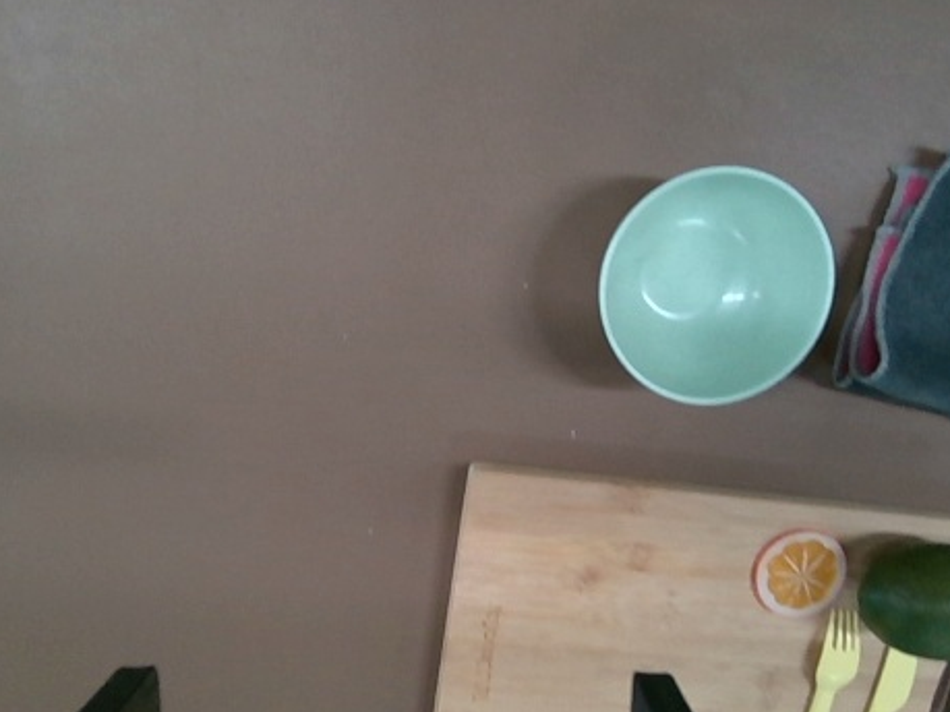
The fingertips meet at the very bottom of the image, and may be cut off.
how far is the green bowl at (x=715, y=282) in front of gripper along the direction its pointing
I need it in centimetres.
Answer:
about 28.7 centimetres
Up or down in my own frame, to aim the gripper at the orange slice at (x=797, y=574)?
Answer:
down
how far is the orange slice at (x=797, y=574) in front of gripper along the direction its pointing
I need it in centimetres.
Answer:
about 31.3 centimetres
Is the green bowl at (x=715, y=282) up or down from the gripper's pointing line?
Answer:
up
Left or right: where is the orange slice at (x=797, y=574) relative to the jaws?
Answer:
right
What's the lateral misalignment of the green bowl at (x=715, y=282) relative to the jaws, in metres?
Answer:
right by 0.156 metres
